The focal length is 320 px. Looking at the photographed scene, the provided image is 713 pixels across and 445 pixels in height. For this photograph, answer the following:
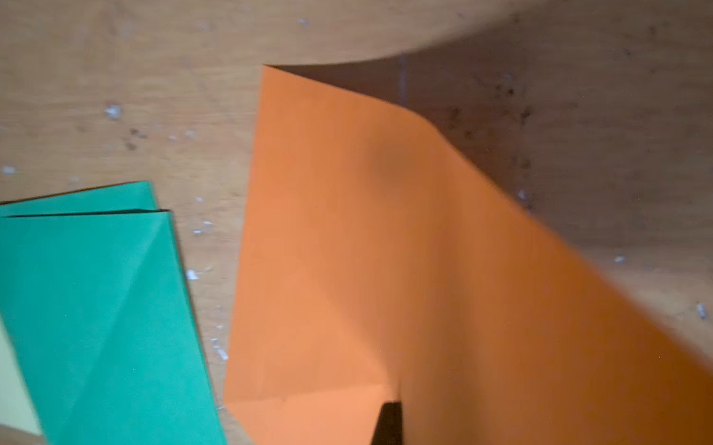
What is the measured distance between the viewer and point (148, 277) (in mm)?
207

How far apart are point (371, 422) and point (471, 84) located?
5.59 inches

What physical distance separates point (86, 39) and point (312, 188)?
5.80 inches

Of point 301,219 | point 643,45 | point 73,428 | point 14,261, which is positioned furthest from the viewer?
point 73,428

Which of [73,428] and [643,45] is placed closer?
[643,45]

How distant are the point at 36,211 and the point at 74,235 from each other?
33mm

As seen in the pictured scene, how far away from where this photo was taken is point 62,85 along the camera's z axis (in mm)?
202

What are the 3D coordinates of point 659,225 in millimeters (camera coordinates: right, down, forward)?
(113, 1, 106)

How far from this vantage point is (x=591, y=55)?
105 mm

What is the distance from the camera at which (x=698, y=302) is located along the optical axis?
0.105 meters

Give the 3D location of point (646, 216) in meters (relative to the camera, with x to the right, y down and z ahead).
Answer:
(0.108, -0.002, 0.107)

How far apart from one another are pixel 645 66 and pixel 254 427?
10.02 inches

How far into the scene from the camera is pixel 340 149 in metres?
0.141

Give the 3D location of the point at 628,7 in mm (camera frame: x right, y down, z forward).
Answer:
(91, -67, 100)

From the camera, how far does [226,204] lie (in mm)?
176

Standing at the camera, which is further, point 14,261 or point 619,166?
point 14,261

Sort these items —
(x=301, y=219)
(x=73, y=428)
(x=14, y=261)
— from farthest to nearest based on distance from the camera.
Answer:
(x=73, y=428) → (x=14, y=261) → (x=301, y=219)

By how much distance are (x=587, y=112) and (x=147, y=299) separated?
0.820ft

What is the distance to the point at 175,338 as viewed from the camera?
21.0cm

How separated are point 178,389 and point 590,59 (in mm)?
278

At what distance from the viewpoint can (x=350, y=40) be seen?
135 millimetres

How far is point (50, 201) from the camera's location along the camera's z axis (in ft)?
0.737

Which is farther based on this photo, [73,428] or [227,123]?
[73,428]
